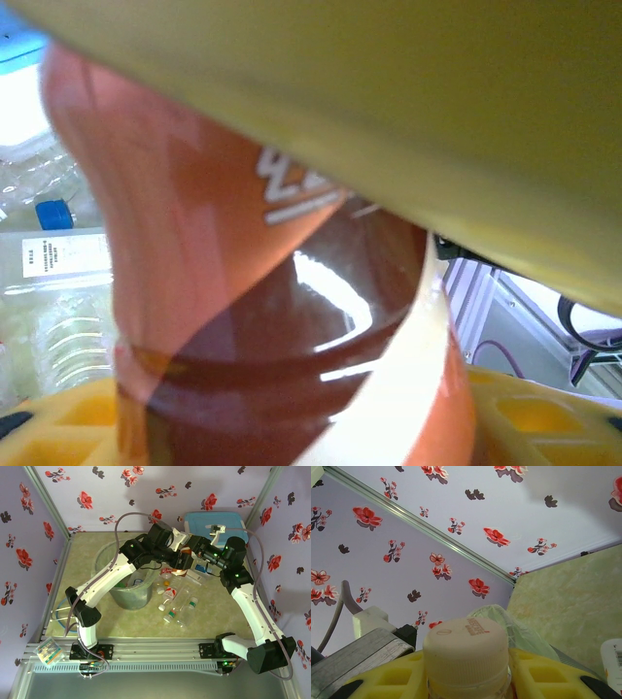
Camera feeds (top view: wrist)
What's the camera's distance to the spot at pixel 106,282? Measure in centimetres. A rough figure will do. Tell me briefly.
Estimated at 34 cm.
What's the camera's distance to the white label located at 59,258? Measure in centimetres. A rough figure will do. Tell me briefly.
Estimated at 32 cm.
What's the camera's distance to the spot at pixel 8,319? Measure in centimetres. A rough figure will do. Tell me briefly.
Estimated at 33 cm.
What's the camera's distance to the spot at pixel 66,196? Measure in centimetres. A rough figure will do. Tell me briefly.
Estimated at 37 cm.
